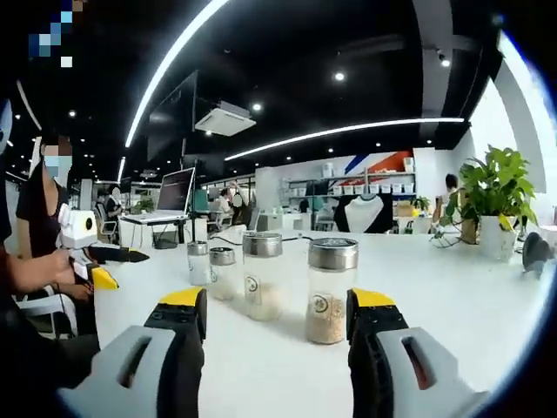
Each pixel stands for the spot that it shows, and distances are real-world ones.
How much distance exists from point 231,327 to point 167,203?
906 millimetres

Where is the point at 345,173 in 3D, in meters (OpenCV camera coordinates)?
(2.044, -1.040, 5.142)

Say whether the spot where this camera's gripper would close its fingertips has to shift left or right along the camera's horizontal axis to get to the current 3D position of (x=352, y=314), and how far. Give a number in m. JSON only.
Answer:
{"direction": "right", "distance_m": 0.031}

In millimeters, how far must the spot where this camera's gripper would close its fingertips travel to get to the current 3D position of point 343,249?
65

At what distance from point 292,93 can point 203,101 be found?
1.59 m

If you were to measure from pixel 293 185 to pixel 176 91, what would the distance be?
5.21 metres

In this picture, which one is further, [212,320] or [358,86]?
[358,86]

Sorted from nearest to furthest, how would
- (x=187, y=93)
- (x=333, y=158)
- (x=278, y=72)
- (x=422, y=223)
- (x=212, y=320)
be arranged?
1. (x=212, y=320)
2. (x=187, y=93)
3. (x=422, y=223)
4. (x=278, y=72)
5. (x=333, y=158)

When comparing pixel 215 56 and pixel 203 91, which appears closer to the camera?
pixel 215 56

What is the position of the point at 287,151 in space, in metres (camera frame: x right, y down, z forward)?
(0.344, -1.753, 5.406)

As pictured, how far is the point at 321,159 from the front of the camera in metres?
5.54

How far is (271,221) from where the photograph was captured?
3.73 m

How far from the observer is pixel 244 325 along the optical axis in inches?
8.30

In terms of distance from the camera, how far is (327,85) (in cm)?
253.3

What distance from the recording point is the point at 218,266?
27.4cm

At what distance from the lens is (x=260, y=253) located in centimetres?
22.2

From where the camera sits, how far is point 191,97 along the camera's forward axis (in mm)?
681

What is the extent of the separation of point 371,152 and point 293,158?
246.4 centimetres

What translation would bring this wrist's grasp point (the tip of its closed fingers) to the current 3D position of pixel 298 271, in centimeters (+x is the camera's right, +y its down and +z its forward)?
(4.3, 10.0, 31.0)

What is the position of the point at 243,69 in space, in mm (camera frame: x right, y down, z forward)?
(-501, -2116, 2172)

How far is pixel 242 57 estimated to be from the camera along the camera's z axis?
1914 mm

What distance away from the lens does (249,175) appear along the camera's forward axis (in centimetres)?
596.7

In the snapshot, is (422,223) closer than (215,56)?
No

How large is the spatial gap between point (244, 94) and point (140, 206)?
278.6cm

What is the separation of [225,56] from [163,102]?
175.5 centimetres

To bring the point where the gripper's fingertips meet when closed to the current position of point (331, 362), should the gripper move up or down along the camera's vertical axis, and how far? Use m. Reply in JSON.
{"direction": "down", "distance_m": 0.101}

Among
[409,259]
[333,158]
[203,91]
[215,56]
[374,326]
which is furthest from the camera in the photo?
[333,158]
